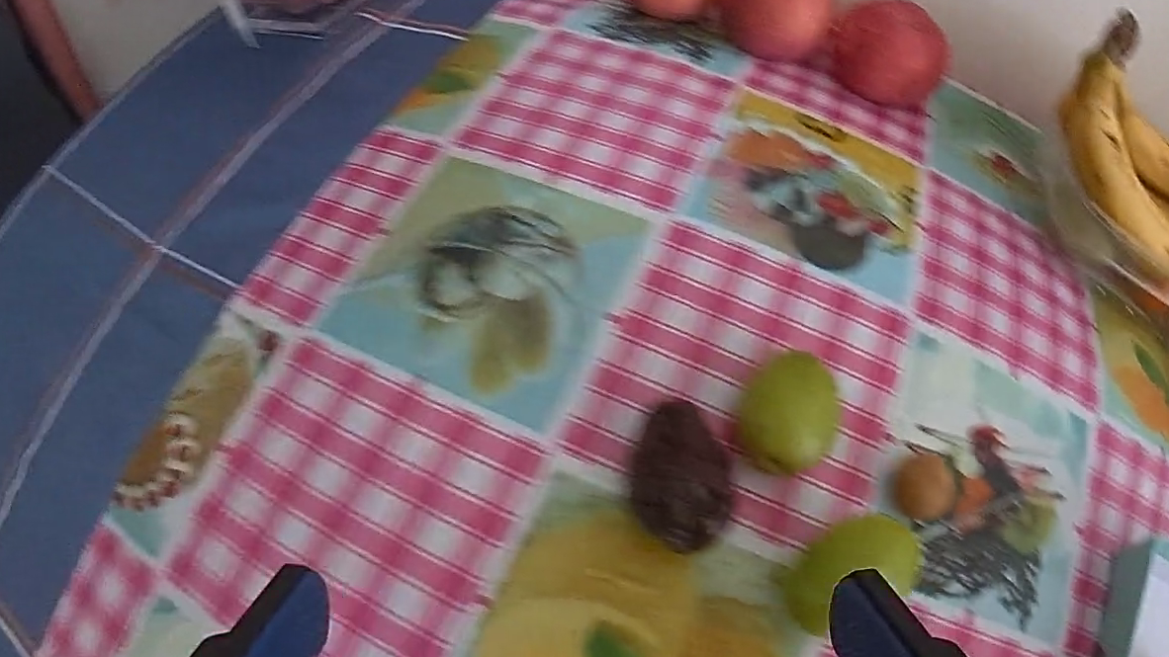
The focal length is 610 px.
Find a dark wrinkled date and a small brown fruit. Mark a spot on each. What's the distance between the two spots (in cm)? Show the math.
Dark wrinkled date: at (681, 483), depth: about 19.1 cm
Small brown fruit: at (923, 483), depth: about 20.2 cm
Difference across the image: about 9.8 cm
Depth difference = 20.2 - 19.1 = 1.1 cm
Distance = sqrt(difference across the image^2 + depth difference^2) = sqrt(9.8^2 + 1.1^2) = 9.9 cm
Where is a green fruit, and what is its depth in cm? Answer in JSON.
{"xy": [791, 398], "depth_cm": 20.2}
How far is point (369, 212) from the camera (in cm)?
27.8
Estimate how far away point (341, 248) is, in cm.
26.9
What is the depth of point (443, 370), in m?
0.242
